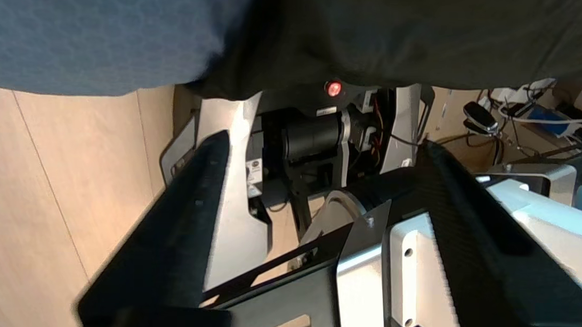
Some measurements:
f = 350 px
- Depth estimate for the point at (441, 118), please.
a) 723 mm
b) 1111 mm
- b
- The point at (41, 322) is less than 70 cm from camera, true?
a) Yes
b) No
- b
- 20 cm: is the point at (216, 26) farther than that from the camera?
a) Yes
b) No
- b
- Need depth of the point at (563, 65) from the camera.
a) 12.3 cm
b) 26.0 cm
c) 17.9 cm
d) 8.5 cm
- b
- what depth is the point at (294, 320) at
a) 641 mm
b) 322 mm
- b
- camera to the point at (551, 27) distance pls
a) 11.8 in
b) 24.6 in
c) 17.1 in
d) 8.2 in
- d
